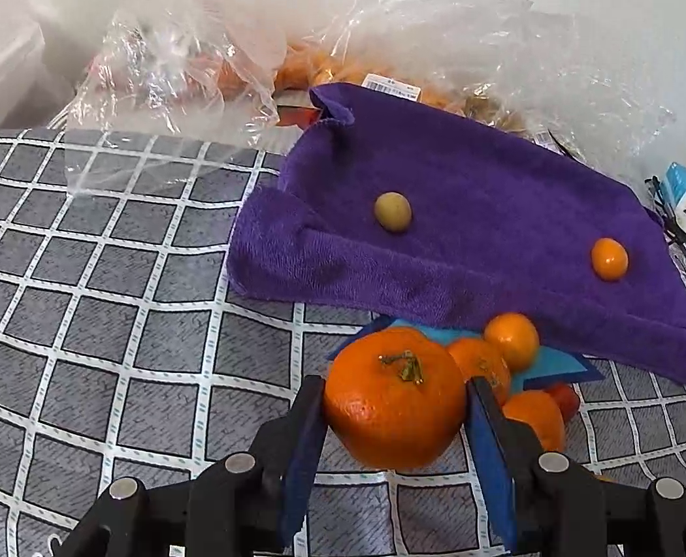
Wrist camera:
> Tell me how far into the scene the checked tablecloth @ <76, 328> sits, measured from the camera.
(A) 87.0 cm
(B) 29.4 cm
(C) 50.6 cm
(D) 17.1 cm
(D)
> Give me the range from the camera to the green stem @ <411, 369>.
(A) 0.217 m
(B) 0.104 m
(B)
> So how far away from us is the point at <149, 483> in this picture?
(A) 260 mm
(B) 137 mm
(B)
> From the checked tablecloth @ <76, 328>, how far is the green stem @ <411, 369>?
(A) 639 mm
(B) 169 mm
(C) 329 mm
(B)
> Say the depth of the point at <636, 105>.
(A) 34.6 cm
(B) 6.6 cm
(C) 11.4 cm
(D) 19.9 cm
(A)
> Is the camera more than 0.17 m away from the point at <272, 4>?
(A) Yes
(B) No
(A)
